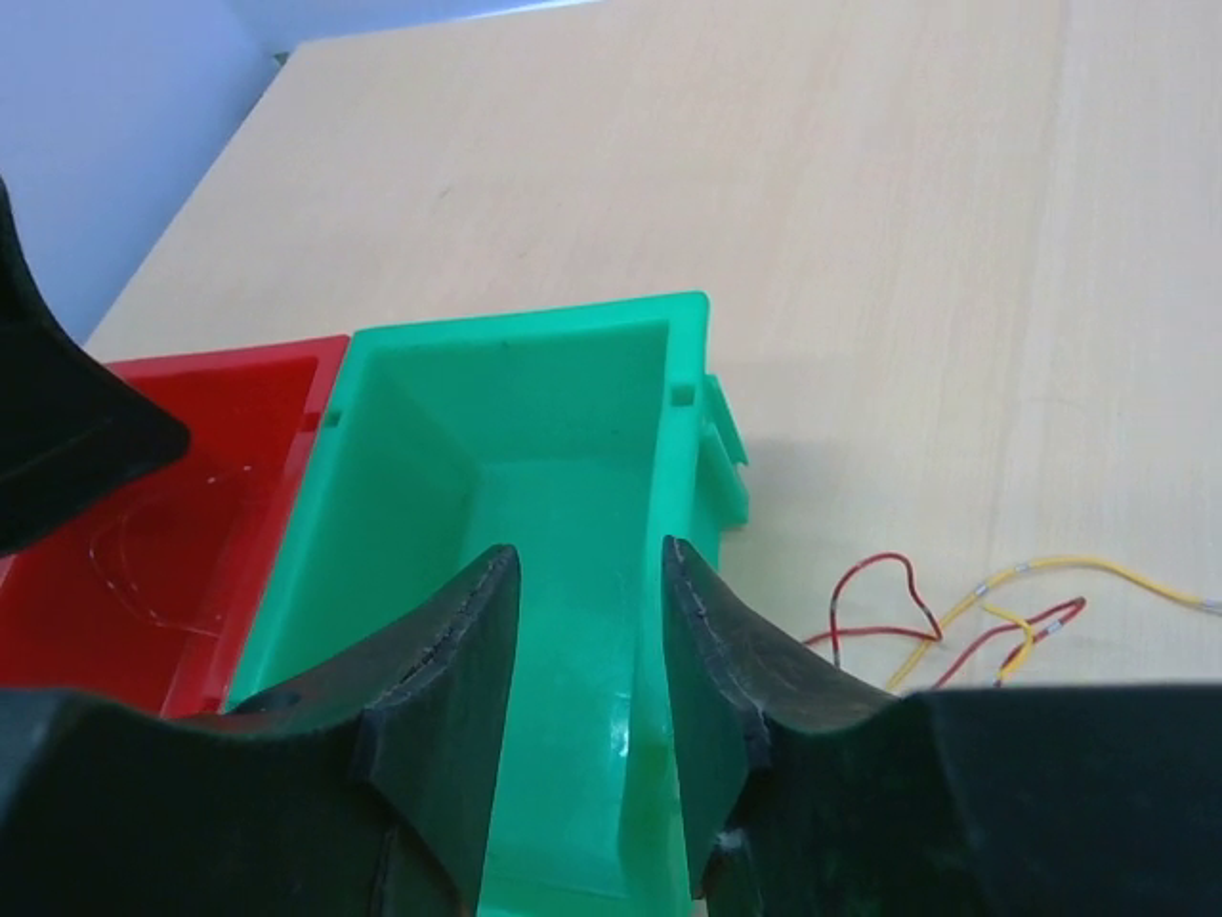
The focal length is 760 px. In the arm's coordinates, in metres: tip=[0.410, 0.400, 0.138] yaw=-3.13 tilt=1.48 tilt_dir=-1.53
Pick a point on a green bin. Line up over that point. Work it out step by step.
Green bin: at (566, 434)
Going straight down, the gripper lands at: (714, 707)
Error right in the image ≈ -0.039 m
Error up in the image ≈ 0.093 m
Image right, in the arm's axes = (cos(yaw), sin(yaw)) = (cos(-3.13), sin(-3.13)) = (-1.000, -0.012)
Image up, in the arm's axes = (-sin(yaw), cos(yaw)) = (0.012, -1.000)
Move = error right × image right + error up × image up = -0.039 × (-1.000, -0.012) + 0.093 × (0.012, -1.000) = (0.040, -0.093) m
Target = tip + move = (0.410, 0.400) + (0.040, -0.093) = (0.450, 0.307) m
Length of the move = √(0.040² + (-0.093)²) = 0.101 m
Lined up before moving (within 0.02 m)? 0.101 ≥ 0.02, so no
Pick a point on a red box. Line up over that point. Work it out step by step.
Red box: at (128, 606)
Going straight down, the gripper lands at: (714, 707)
Error right in the image ≈ -0.215 m
Error up in the image ≈ 0.049 m
Image right, in the arm's axes = (cos(yaw), sin(yaw)) = (cos(-3.13), sin(-3.13)) = (-1.000, -0.012)
Image up, in the arm's axes = (-sin(yaw), cos(yaw)) = (0.012, -1.000)
Move = error right × image right + error up × image up = -0.215 × (-1.000, -0.012) + 0.049 × (0.012, -1.000) = (0.216, -0.046) m
Target = tip + move = (0.410, 0.400) + (0.216, -0.046) = (0.626, 0.354) m
Length of the move = √(0.216² + (-0.046)²) = 0.221 m
Lined up before moving (within 0.02 m)? 0.221 ≥ 0.02, so no
